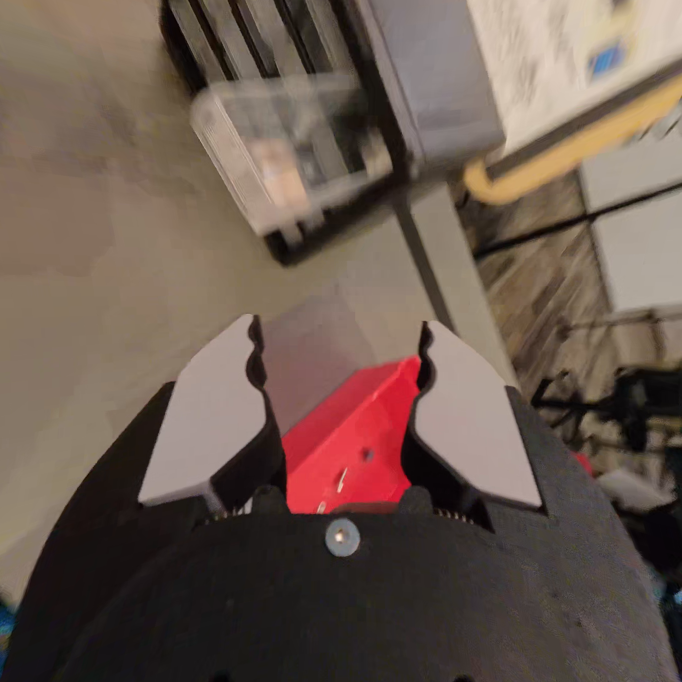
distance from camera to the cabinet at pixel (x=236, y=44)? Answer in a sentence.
From the viewpoint of this photo, the cabinet at pixel (x=236, y=44) is 0.238 metres away.
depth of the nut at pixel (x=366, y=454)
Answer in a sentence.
The nut at pixel (x=366, y=454) has a depth from the camera of 0.399 metres.
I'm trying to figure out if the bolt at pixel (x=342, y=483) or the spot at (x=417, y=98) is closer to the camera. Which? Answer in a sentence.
Between the bolt at pixel (x=342, y=483) and the spot at (x=417, y=98), the one closer to the camera is the spot at (x=417, y=98).
